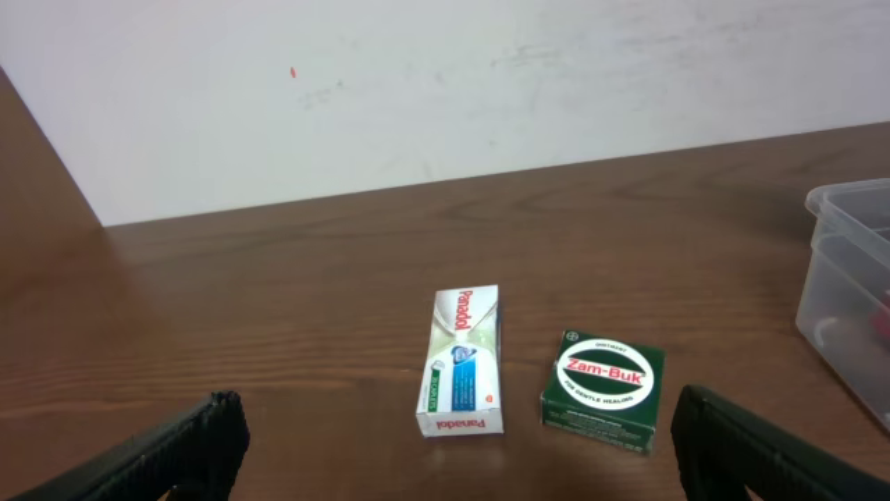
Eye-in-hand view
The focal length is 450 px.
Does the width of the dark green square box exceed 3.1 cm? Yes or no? yes
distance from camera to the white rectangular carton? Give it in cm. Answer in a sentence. I'd estimate 29.0 cm.
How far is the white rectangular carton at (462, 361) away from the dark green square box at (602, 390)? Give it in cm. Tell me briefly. 8.6 cm or so.
